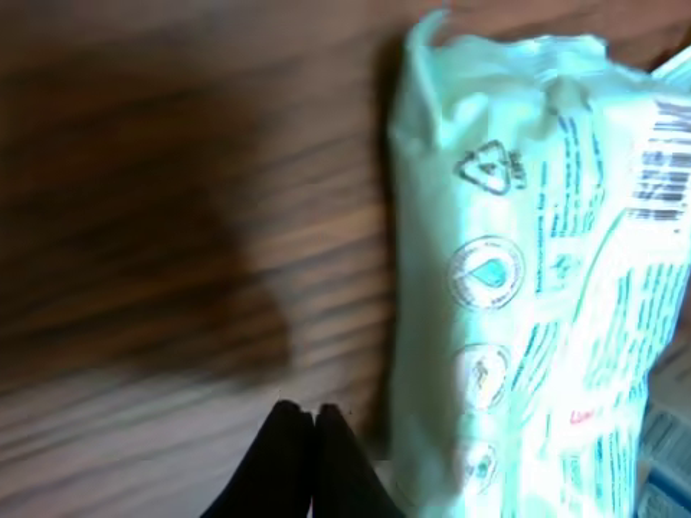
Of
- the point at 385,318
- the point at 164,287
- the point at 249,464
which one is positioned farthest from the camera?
the point at 385,318

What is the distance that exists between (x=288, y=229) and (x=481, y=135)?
40 mm

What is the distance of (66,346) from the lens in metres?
0.083

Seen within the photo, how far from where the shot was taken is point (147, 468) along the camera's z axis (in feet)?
0.325

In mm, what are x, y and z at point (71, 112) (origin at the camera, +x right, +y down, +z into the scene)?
(-44, -24, 71)

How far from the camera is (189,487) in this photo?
105 mm

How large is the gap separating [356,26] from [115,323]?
0.071 metres

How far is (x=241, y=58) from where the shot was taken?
3.13 inches

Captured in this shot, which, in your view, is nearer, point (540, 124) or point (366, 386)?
point (540, 124)

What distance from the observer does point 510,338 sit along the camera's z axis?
0.290 feet

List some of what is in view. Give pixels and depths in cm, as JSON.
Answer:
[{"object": "black barcode", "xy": [665, 151], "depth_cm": 9.3}]

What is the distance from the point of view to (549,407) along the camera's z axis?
98 mm

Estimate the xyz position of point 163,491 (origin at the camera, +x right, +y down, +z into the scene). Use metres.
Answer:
(-0.042, 0.053, 0.103)

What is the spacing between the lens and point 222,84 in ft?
0.262

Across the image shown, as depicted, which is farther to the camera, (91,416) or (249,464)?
(91,416)

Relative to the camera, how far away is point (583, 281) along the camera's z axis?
0.303ft

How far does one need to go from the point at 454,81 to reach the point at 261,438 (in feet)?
0.227

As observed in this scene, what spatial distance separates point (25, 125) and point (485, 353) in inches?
3.42
